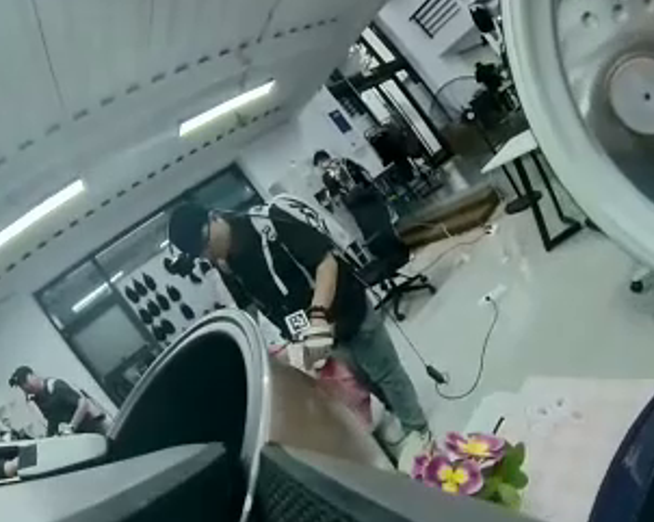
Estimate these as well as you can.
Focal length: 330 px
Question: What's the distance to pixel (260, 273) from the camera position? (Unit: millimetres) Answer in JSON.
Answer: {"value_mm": 1234}

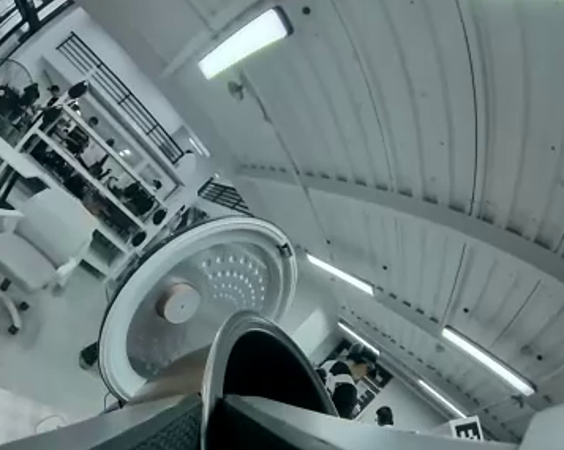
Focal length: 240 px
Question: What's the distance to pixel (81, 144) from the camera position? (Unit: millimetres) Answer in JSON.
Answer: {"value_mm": 2439}

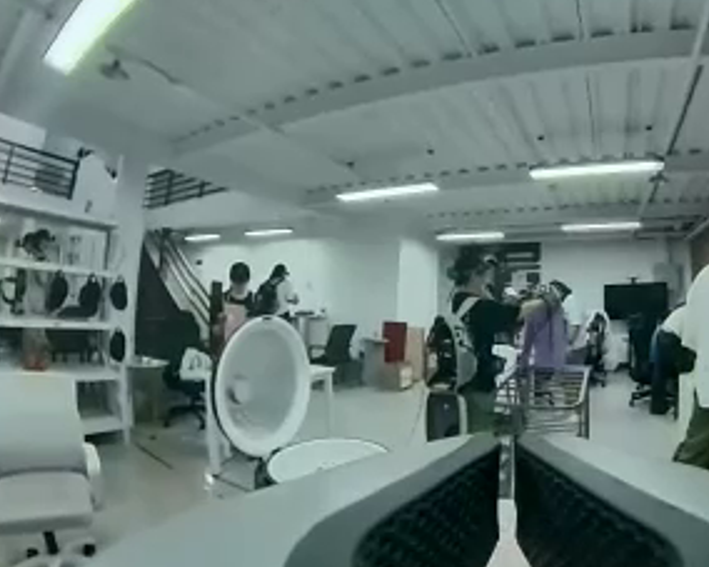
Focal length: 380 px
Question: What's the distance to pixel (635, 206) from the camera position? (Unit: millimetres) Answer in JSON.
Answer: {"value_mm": 3794}

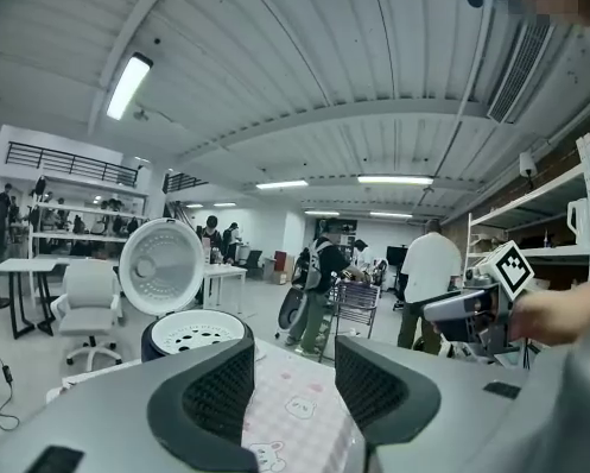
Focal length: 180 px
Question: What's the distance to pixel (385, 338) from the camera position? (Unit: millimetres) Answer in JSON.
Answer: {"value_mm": 2485}

